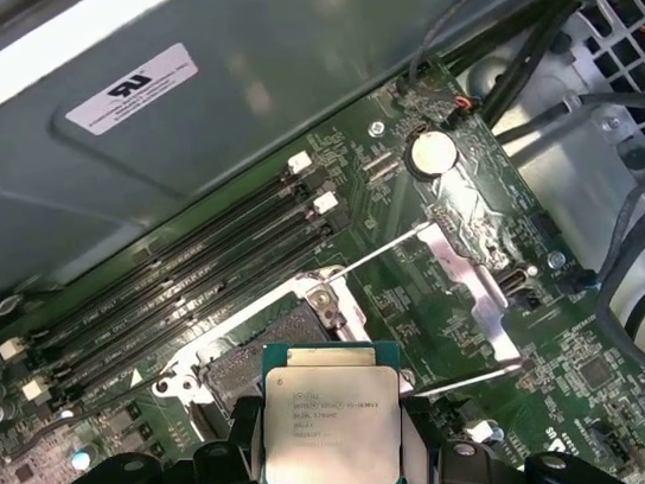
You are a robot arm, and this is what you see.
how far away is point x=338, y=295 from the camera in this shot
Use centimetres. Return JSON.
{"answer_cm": 21.0}
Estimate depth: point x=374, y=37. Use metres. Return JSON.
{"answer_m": 0.164}
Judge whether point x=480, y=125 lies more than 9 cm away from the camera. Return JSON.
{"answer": true}
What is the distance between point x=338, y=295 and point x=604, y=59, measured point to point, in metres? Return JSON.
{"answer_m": 0.165}
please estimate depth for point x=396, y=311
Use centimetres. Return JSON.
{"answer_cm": 21.5}
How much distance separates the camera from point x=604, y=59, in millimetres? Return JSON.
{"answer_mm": 221}
